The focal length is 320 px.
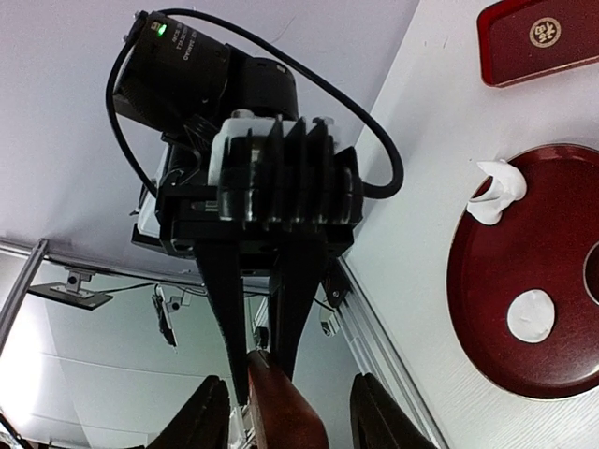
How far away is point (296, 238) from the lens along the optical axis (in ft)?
0.477

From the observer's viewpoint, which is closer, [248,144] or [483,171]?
[248,144]

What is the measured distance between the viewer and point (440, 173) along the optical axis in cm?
50.1

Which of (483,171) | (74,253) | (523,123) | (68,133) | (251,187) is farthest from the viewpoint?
(74,253)

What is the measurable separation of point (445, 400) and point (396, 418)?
0.439 meters

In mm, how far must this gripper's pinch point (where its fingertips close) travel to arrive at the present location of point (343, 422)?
606

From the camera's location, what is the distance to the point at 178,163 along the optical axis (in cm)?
24.1

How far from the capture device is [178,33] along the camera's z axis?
14.8cm

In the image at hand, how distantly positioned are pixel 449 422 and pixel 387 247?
335mm

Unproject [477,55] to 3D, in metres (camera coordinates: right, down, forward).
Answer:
(0.319, -0.293, 0.441)

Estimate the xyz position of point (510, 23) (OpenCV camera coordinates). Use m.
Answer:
(0.355, -0.329, 0.371)

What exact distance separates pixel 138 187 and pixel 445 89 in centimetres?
70.2

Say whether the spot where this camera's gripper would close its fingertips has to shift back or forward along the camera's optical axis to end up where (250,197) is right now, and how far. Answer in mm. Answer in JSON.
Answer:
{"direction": "back", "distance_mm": 23}

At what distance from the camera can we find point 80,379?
142.9cm

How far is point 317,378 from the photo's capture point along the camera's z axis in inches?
27.63

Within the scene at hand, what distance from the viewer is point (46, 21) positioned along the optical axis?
1.425ft

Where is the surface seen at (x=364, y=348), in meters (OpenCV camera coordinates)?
(0.137, 0.235, 0.576)

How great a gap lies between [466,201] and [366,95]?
0.406 metres

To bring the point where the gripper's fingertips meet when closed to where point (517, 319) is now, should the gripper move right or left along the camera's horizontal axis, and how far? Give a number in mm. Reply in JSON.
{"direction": "right", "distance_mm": 274}

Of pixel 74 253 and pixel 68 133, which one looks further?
pixel 74 253

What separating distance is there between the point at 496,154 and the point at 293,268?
1.347 feet

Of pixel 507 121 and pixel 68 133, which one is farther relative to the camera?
pixel 68 133

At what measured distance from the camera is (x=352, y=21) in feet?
2.029

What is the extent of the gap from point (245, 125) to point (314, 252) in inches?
3.28

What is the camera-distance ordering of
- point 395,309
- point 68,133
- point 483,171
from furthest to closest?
1. point 68,133
2. point 395,309
3. point 483,171

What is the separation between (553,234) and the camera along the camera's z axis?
0.301 m

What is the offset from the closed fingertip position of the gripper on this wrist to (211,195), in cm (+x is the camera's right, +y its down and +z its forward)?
(-3.9, -6.5, 4.9)
